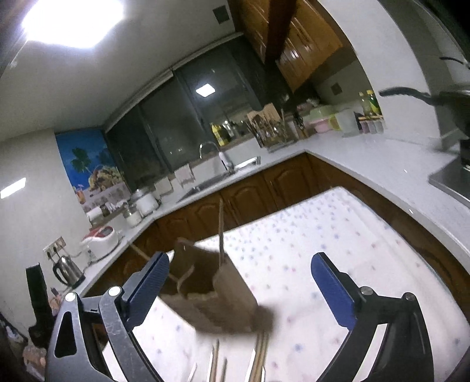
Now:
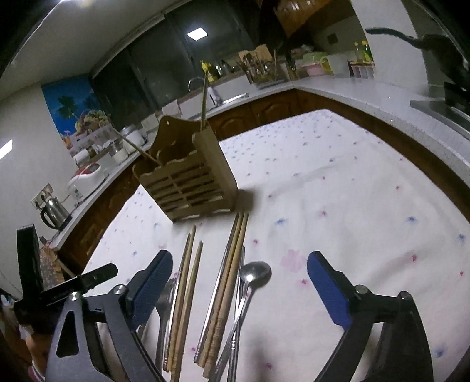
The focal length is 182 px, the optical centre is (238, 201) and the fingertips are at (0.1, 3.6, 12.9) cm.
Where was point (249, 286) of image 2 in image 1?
out of view
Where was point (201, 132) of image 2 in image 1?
[221, 269]
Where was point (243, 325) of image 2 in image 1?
out of view
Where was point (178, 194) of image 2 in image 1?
[200, 314]
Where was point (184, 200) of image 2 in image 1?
[205, 318]
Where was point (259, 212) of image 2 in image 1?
[278, 336]
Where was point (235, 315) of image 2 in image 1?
out of view
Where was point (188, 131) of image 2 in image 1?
[206, 259]
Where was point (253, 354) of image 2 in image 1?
out of view
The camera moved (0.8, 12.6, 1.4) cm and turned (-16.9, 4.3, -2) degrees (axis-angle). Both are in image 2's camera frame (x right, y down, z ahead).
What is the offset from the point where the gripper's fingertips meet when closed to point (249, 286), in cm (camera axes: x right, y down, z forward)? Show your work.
Same point in image 1: out of view, so can't triangulate
Depth ≈ 18.3 cm
Right of the camera ≈ 1.2 cm
Down from the camera ≈ 9.3 cm
From the fingertips = (right, down, depth) − fingertips = (1.2, 9.3, 18.3) − (0.1, 3.6, 12.9) = (1.1, 5.7, 5.4) cm
Between the fingers? no
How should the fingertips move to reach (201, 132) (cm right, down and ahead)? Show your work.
Same point in image 1: (221, 269)
Lens distortion: too large to triangulate
Depth ≈ 24.7 cm
Right of the camera ≈ -5.4 cm
Down from the camera ≈ -10.0 cm
From the fingertips = (right, down, depth) − fingertips = (-5.4, -10.0, 24.7) − (0.1, 3.6, 12.9) = (-5.5, -13.6, 11.8) cm
Between the fingers? no
